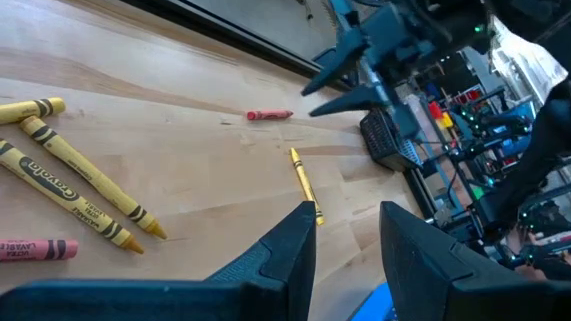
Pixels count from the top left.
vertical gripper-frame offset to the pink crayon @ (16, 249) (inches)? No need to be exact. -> down 1
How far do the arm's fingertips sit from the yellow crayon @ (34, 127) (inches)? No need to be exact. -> 7
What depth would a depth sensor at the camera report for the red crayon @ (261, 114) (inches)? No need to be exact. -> 14
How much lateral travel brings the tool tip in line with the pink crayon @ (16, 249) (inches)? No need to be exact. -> left 6
